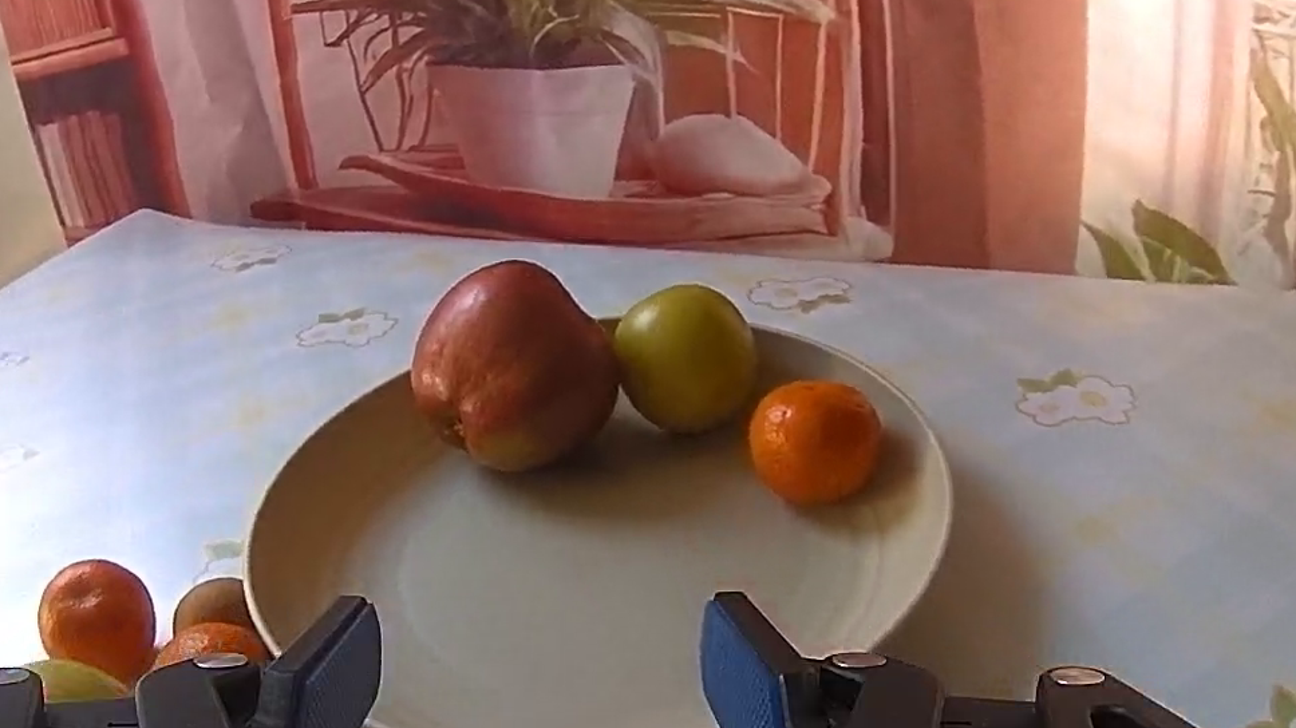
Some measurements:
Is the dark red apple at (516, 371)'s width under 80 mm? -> Yes.
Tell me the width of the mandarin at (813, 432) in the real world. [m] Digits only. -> 0.038
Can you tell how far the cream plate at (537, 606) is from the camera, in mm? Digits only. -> 268
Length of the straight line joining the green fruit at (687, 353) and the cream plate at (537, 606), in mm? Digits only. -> 92
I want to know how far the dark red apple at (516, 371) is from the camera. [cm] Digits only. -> 29.7
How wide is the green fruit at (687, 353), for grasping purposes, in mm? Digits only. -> 42
